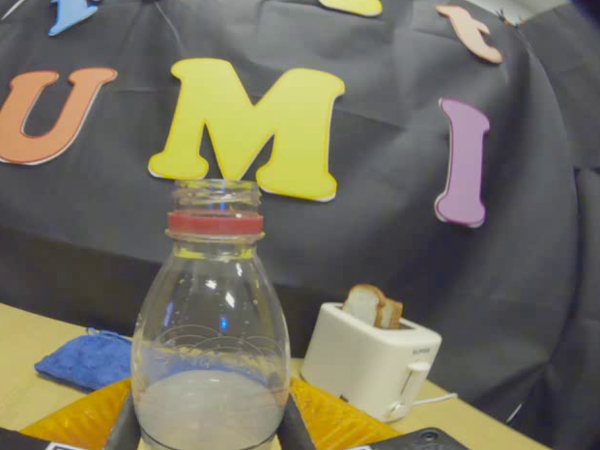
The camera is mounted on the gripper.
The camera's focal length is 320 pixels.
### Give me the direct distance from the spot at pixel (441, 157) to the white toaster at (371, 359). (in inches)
Around 20 in

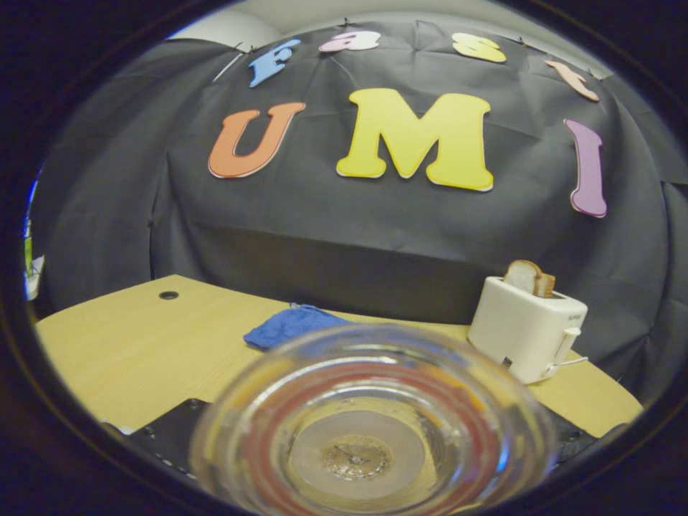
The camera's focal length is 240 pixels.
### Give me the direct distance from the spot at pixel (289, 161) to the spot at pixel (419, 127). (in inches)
Around 13 in

